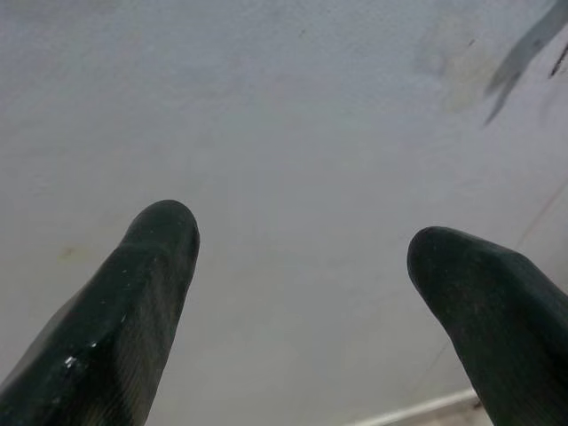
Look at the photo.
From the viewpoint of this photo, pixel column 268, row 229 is 32.7 cm away.
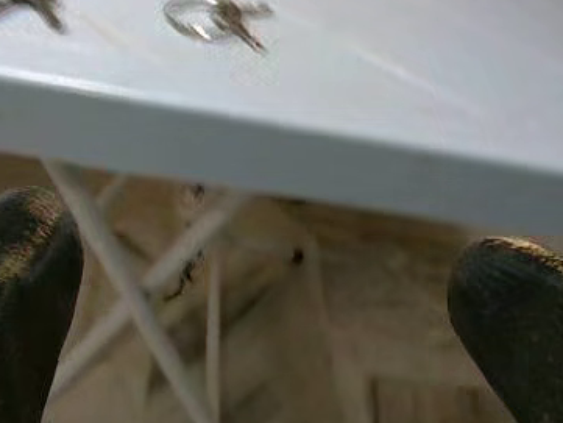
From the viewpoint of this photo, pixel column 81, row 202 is 52.5 cm away.
